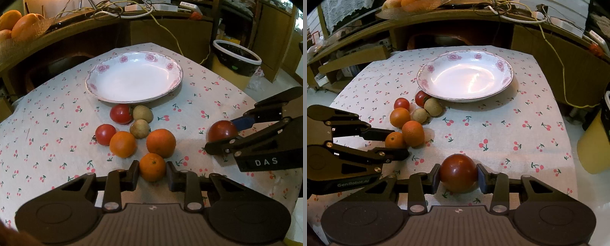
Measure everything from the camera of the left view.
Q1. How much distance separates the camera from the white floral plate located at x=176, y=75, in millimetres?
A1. 246

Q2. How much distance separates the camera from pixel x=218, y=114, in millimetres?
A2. 220

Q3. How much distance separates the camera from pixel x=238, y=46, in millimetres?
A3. 570

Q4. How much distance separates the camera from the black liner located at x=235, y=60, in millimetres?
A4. 461

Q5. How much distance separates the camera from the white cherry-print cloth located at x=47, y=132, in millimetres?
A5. 197

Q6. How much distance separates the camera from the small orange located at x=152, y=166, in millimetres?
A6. 143

